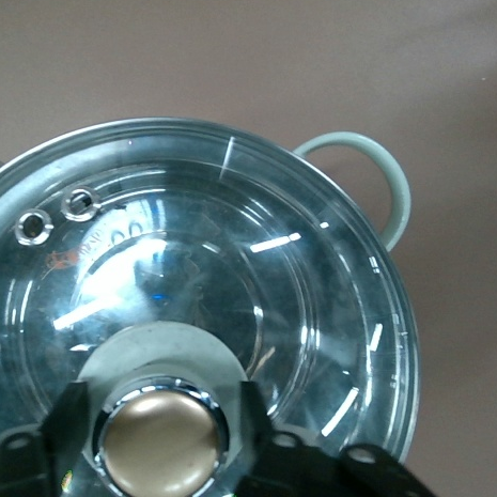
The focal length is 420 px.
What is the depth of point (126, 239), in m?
0.200
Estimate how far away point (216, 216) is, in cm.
20.1
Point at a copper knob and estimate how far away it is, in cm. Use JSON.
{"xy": [160, 446], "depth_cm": 13.6}
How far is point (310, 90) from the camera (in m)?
0.325
